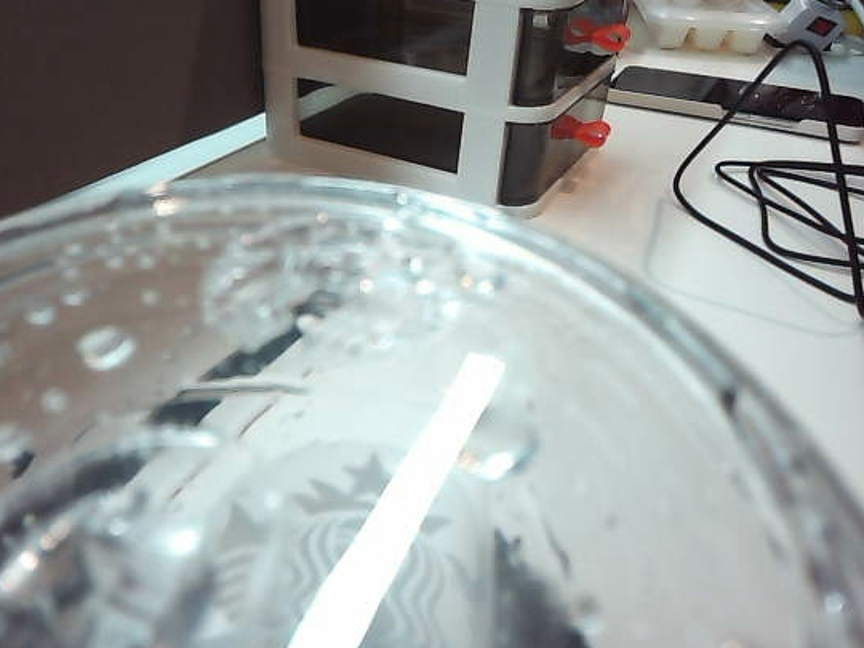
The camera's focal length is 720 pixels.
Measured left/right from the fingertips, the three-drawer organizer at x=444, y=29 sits 1.6 in to the right.
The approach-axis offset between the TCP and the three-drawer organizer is 11.1 in.
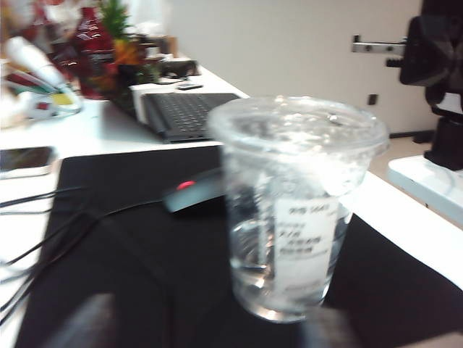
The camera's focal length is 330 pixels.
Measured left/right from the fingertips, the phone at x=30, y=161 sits 9.4 in to the left.
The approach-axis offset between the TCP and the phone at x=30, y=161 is 11.1 in.
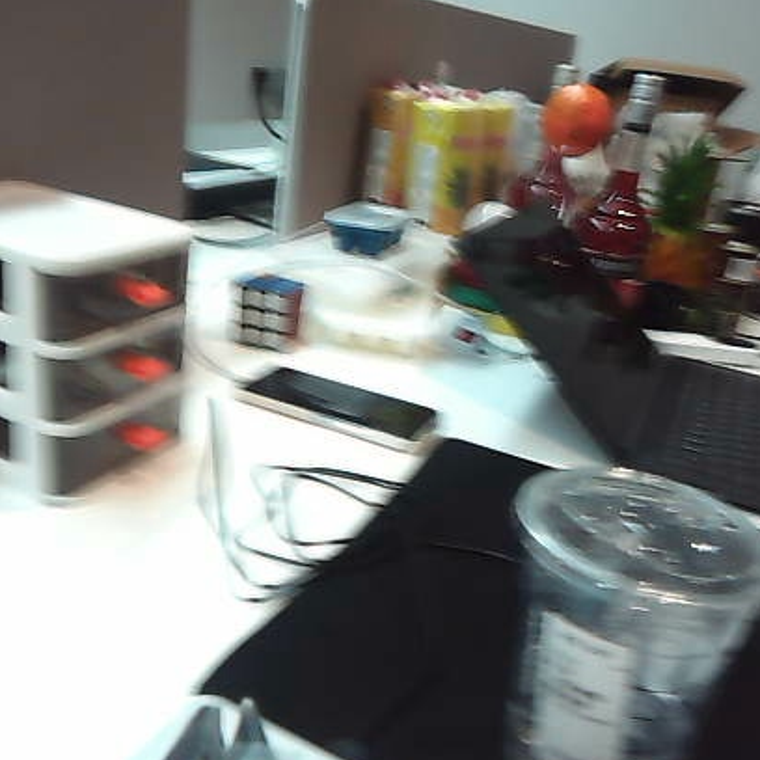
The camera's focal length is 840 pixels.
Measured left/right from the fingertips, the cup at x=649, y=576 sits 4.9 in to the right.
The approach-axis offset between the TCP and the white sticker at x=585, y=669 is 6.3 in.
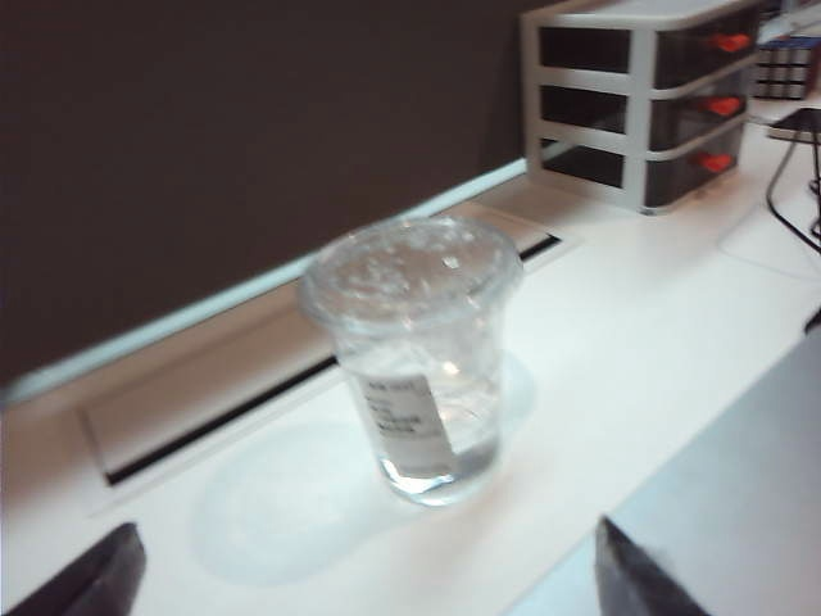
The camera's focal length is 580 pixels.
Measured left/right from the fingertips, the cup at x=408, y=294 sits 0.1 in to the right.
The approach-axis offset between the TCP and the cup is 5.4 in.
